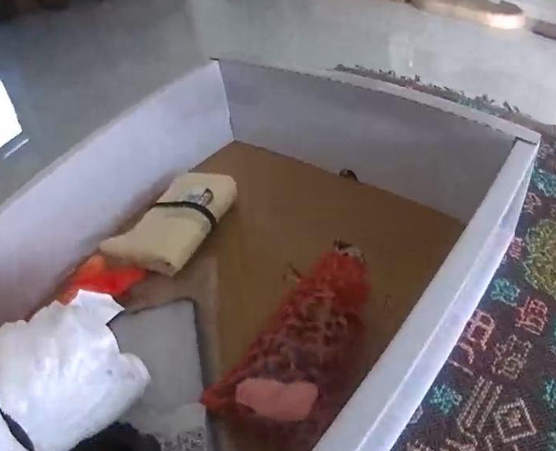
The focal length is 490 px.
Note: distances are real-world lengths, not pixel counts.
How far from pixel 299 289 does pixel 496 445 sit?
158mm

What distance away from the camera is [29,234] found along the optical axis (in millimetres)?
355

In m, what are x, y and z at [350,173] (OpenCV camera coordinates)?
(0.066, -0.049, 0.447)

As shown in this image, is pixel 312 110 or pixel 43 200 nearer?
pixel 43 200

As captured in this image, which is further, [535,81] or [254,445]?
[535,81]

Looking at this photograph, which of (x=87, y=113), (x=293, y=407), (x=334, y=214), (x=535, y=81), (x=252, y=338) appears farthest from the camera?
(x=87, y=113)

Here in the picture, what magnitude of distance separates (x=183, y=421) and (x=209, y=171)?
26.8 cm

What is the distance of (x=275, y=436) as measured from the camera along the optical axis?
0.269 m

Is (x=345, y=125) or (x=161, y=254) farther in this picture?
(x=345, y=125)

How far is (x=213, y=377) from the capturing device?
0.302m

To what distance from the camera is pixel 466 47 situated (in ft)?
6.460

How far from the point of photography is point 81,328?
0.238 m

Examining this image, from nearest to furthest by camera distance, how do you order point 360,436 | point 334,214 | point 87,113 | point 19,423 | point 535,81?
point 360,436 → point 19,423 → point 334,214 → point 535,81 → point 87,113

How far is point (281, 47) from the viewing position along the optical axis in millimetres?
2133

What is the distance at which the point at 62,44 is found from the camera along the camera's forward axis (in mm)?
2846

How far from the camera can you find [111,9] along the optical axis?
3.229m

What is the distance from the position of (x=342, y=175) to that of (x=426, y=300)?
0.243 m

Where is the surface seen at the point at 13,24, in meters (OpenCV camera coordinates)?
(-2.350, -2.035, 3.815)

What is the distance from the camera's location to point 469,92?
167.8 cm

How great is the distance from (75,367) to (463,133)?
0.307 metres

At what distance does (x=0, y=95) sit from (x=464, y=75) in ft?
7.721

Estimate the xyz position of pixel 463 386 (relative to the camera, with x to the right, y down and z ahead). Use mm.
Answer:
(120, 98, 284)

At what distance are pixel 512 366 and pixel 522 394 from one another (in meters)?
0.021
